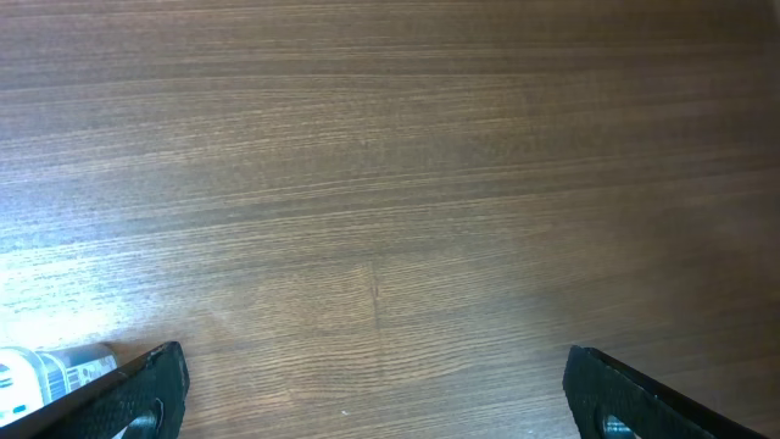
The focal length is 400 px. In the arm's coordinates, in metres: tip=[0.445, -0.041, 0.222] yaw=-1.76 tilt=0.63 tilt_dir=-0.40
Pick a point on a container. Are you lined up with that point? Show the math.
Container: pixel (42, 373)
Where the gripper would land, going straight down: (344, 313)
Offset right in the image ≈ -0.178 m
Offset up in the image ≈ -0.032 m
Image right, in the arm's axes = (cos(yaw), sin(yaw)) = (cos(-1.76), sin(-1.76)) = (-0.188, -0.982)
Image up, in the arm's axes = (-sin(yaw), cos(yaw)) = (0.982, -0.188)
Move = offset right · image right + offset up · image up = -0.178 · (-0.188, -0.982) + (-0.032) · (0.982, -0.188) = (0.002, 0.181) m
New position = tip + move = (0.445, -0.041) + (0.002, 0.181) = (0.447, 0.140) m
Length of the move = √(0.002² + 0.181²) = 0.181 m
Lined up (within 0.02 m)? 0.181 ≥ 0.02, so no
